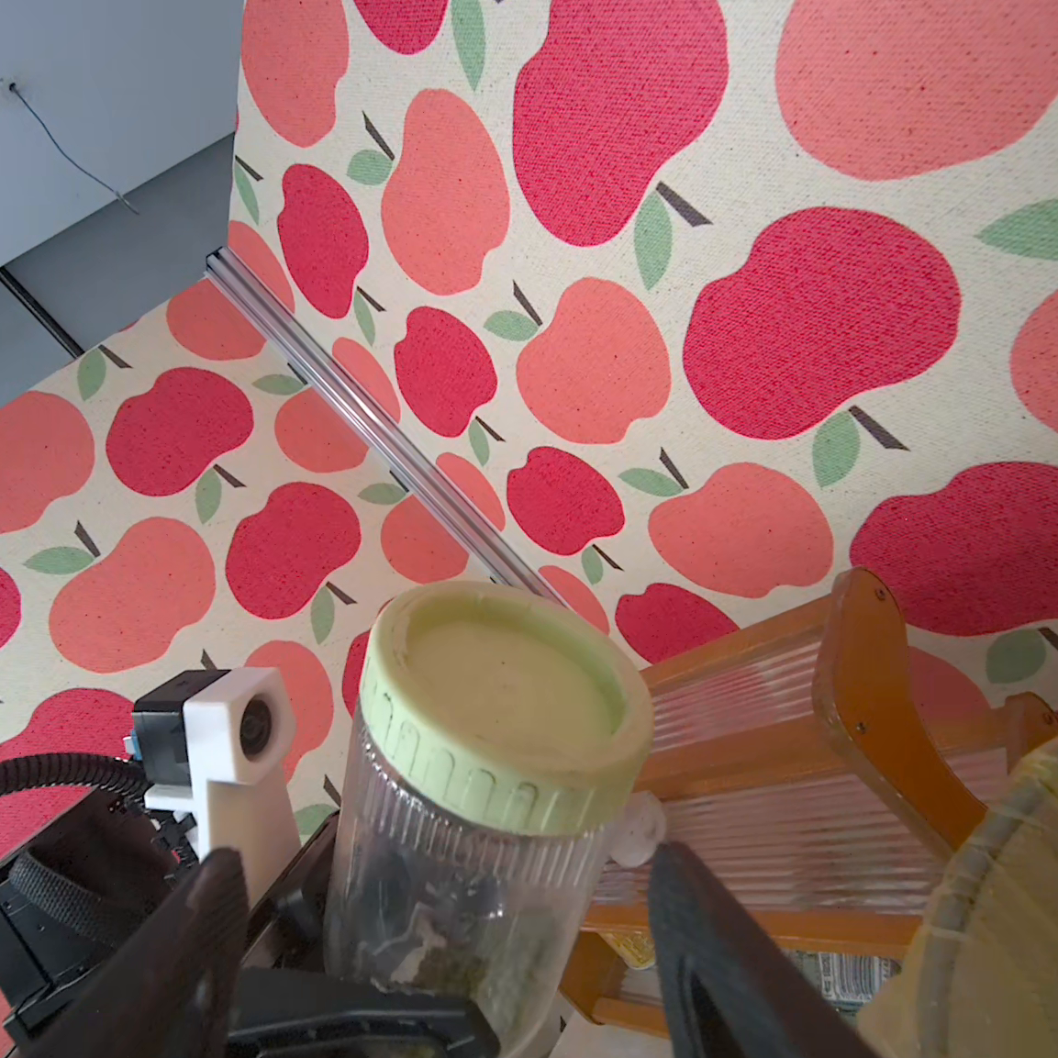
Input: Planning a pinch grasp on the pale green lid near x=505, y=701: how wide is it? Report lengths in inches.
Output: 2.8 in
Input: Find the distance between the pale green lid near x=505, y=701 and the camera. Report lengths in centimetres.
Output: 15.7 cm
